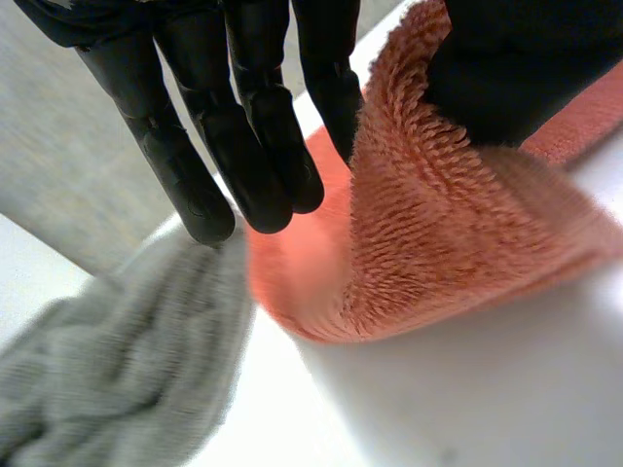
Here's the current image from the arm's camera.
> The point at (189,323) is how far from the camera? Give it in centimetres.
23.6 centimeters
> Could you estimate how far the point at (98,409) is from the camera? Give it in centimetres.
19.8 centimeters
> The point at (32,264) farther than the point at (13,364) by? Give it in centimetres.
29.5 centimeters
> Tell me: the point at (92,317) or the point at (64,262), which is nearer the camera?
the point at (92,317)
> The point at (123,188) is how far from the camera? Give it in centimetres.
61.7 centimeters
